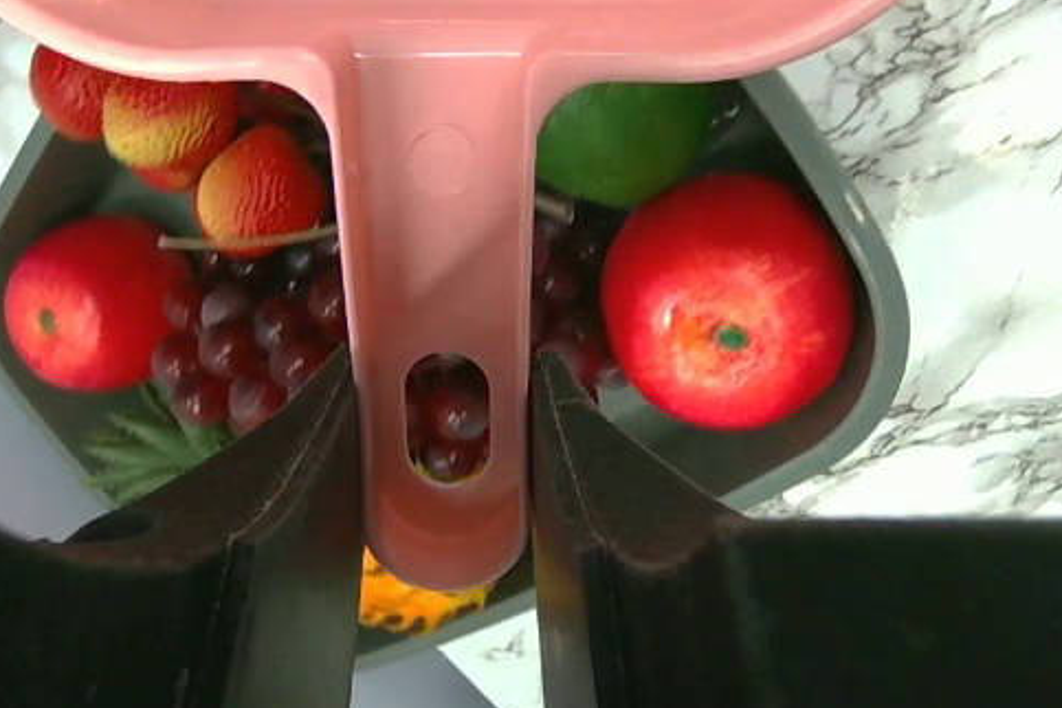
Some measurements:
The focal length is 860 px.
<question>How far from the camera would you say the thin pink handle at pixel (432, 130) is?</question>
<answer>roughly 11.2 centimetres</answer>
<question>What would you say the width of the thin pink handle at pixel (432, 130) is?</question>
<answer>roughly 2.5 centimetres</answer>
